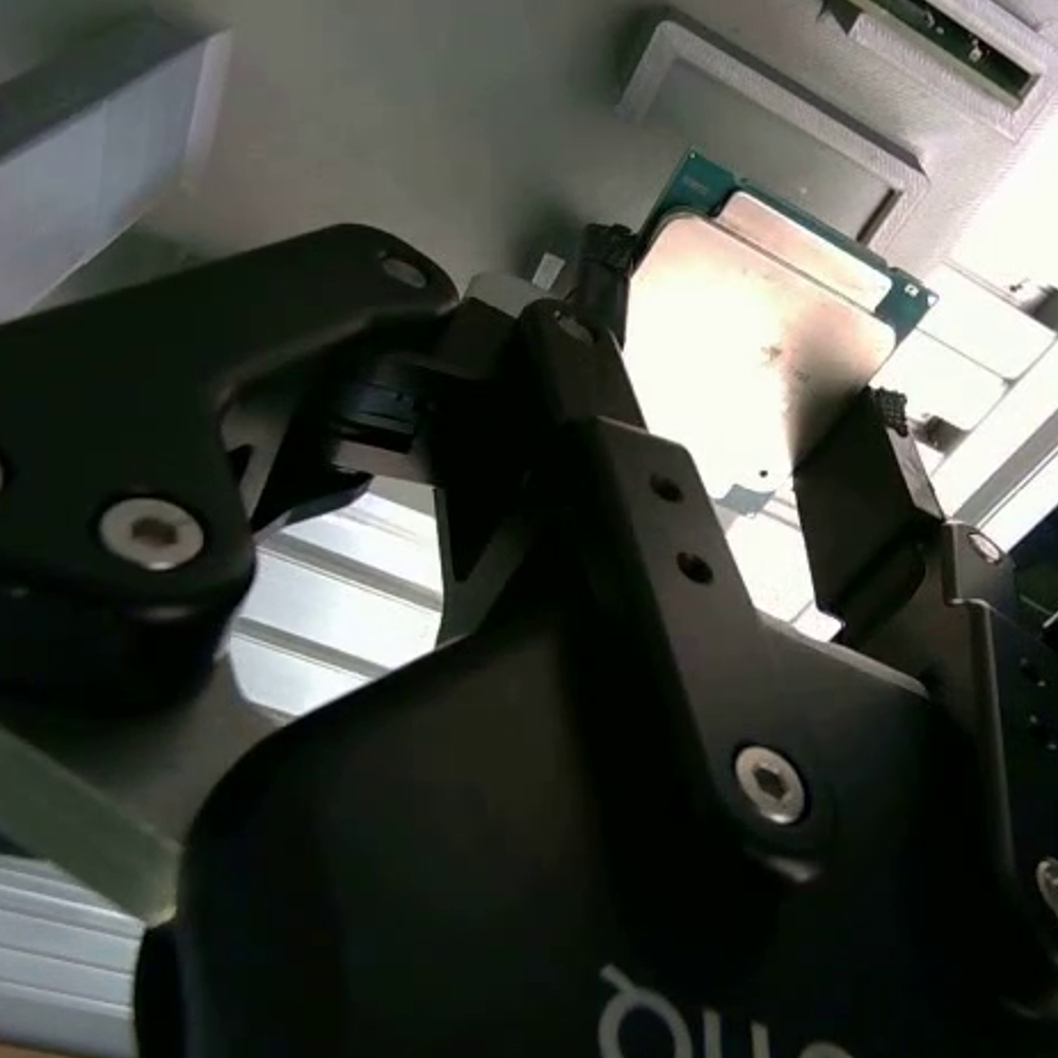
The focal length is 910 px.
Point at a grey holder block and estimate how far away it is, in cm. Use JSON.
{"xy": [62, 154], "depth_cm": 12.6}
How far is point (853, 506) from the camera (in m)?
0.149
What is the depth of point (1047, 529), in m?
1.274
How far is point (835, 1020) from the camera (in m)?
0.063
